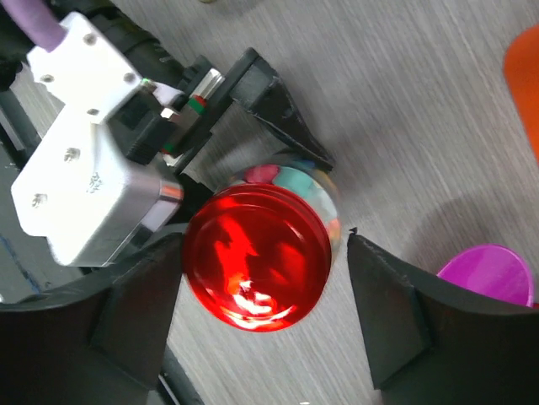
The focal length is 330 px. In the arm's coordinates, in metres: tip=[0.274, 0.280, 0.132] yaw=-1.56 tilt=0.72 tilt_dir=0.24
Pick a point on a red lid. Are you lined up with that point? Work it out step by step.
Red lid: at (257, 252)
Going straight down, the gripper lands at: (264, 242)
Offset right in the image ~ 0.001 m
Offset up in the image ~ 0.001 m
Image right, in the arm's axes = (cos(yaw), sin(yaw)) = (cos(-1.56), sin(-1.56)) = (0.011, -1.000)
Image up, in the arm's axes = (-sin(yaw), cos(yaw)) = (1.000, 0.011)
Move = offset right * image right + offset up * image up = 0.001 * (0.011, -1.000) + 0.001 * (1.000, 0.011) = (0.001, -0.001) m
New position = tip + move = (0.274, 0.280) + (0.001, -0.001) = (0.275, 0.279) m
Length of the move = sqrt(0.001**2 + (-0.001)**2) = 0.001 m
Lined up (within 0.02 m)? 0.001 < 0.02, so yes
